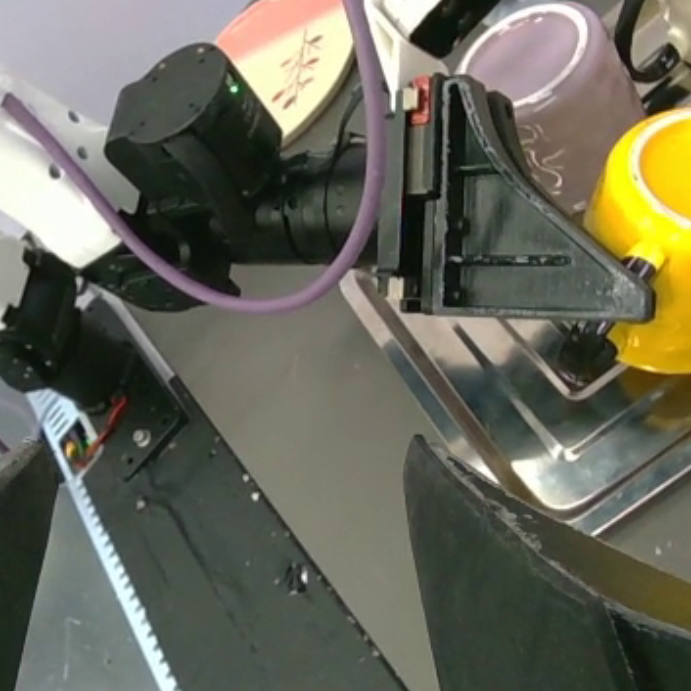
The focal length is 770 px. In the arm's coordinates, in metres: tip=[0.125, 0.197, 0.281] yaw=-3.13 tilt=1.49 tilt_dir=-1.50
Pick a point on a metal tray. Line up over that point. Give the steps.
Metal tray: pixel (590, 453)
Spot straight below the gripper: (611, 681)
Gap right in the picture ≈ 0.017 m, ignoring height (the point only appears left of the landing spot because of the viewpoint)
Gap up in the picture ≈ 0.105 m
Picture right, in the arm's axes = (cos(yaw), sin(yaw)) = (cos(-3.13), sin(-3.13)) = (-1.000, -0.012)
Picture up, in the arm's axes = (-sin(yaw), cos(yaw)) = (0.012, -1.000)
Move = gap right * picture right + gap up * picture up = 0.017 * (-1.000, -0.012) + 0.105 * (0.012, -1.000) = (-0.016, -0.105) m
New position = tip + move = (0.125, 0.197) + (-0.016, -0.105) = (0.109, 0.092) m
Length of the move = sqrt((-0.016)^2 + (-0.105)^2) = 0.106 m
Already lined up (within 0.02 m)? 0.106 >= 0.02, so no
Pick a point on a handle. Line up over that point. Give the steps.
Handle: pixel (664, 61)
Spot straight below the gripper: (611, 681)
Gap right in the picture ≈ 0.119 m
Gap up in the picture ≈ 0.315 m
Picture right, in the arm's axes = (cos(yaw), sin(yaw)) = (cos(-3.13), sin(-3.13)) = (-1.000, -0.012)
Picture up, in the arm's axes = (-sin(yaw), cos(yaw)) = (0.012, -1.000)
Move = gap right * picture right + gap up * picture up = 0.119 * (-1.000, -0.012) + 0.315 * (0.012, -1.000) = (-0.115, -0.316) m
New position = tip + move = (0.125, 0.197) + (-0.115, -0.316) = (0.010, -0.119) m
Length of the move = sqrt((-0.115)^2 + (-0.316)^2) = 0.336 m
Already lined up (within 0.02 m)? 0.336 >= 0.02, so no
